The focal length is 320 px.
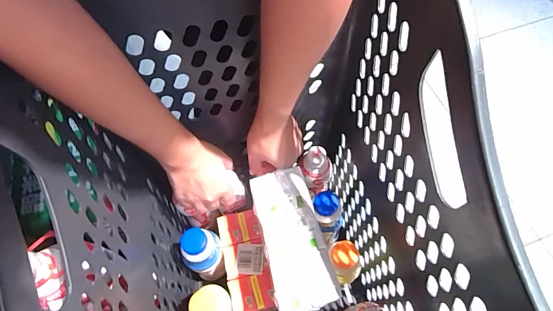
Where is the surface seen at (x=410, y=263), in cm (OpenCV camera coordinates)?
(16.7, 13.4, 39.5)

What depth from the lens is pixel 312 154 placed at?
0.538m

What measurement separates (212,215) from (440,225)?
0.435m

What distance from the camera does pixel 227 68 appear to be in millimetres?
422

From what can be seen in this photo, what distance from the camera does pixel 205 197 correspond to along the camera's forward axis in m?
0.472

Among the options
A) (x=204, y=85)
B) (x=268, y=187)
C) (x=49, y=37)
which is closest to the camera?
(x=49, y=37)

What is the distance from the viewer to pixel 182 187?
46.3 centimetres

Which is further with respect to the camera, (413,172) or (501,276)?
(413,172)

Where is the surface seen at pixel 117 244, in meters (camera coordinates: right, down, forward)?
(-0.186, 0.104, 0.379)

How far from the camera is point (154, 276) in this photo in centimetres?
45.2

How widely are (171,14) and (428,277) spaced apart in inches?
16.02

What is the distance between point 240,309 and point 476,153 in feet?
1.351

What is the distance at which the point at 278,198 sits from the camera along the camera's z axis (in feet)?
1.576

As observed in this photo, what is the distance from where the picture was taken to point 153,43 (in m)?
0.370

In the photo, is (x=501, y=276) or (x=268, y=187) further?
(x=268, y=187)

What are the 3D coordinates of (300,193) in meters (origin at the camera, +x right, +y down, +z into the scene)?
(0.037, 0.057, 0.483)

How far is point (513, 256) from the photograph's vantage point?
23.8 cm

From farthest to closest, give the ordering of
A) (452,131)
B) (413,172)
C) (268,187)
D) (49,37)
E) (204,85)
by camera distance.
(268,187)
(204,85)
(413,172)
(452,131)
(49,37)

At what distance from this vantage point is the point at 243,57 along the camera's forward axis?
40.8 centimetres

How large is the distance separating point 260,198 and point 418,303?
9.86 inches

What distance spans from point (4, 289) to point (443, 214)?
1.188 feet

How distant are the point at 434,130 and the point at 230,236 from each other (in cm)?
38.2
